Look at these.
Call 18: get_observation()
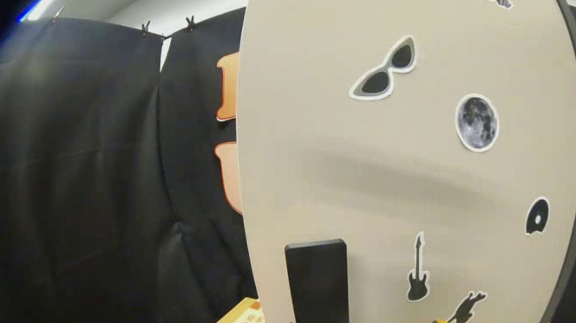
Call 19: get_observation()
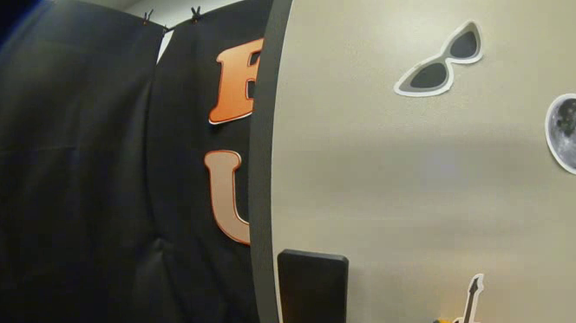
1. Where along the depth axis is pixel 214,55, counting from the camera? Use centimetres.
91.4
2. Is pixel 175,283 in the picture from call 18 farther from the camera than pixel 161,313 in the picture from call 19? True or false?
true
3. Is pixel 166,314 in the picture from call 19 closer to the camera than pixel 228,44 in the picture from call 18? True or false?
true
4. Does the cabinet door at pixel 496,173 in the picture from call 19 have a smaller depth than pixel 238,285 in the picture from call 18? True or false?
true
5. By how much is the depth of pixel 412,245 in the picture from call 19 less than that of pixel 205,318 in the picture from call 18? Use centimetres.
85.0
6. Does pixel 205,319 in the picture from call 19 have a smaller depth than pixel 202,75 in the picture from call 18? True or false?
true
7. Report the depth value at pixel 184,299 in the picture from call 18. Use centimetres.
94.7
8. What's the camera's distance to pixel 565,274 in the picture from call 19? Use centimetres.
8.5
